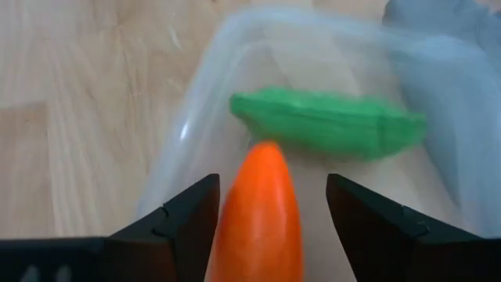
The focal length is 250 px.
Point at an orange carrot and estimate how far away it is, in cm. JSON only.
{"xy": [256, 247], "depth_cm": 8.4}
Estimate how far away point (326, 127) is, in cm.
11.7
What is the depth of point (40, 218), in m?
0.12
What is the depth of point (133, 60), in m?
0.15
